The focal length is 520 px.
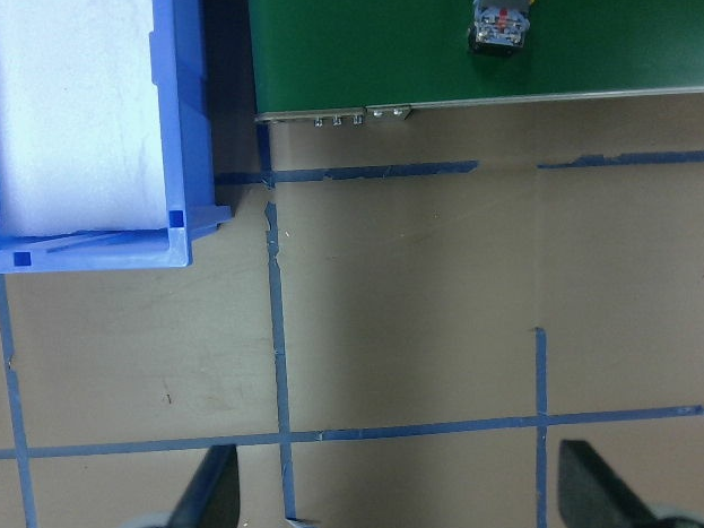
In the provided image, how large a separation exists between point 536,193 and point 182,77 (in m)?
0.31

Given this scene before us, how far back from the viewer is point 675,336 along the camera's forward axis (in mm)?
487

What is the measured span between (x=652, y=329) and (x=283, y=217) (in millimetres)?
356

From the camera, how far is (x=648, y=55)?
38.4 centimetres

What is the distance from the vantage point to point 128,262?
0.32 m

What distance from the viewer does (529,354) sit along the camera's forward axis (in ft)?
1.59

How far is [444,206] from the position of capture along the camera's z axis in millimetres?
465

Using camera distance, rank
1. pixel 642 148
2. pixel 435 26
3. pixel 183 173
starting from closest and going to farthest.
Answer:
pixel 183 173, pixel 435 26, pixel 642 148

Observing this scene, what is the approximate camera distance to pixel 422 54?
380mm

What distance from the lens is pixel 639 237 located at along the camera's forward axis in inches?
18.69

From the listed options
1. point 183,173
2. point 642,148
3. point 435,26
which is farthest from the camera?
point 642,148

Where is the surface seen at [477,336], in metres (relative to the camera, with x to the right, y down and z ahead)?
(0.115, 0.066, 0.481)

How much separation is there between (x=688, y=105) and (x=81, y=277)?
0.56 metres

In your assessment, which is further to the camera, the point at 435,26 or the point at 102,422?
the point at 102,422

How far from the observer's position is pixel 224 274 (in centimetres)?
46.7

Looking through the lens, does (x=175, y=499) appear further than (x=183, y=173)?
Yes

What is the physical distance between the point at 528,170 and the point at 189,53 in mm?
295

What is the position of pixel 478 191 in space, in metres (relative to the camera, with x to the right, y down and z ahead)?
(0.112, -0.064, 0.465)

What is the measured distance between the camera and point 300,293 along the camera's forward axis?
47.1cm

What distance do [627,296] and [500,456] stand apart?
0.19 meters

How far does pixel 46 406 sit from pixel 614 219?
0.54 meters

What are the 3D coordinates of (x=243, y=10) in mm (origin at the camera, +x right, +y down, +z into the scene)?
(-91, -212, 440)
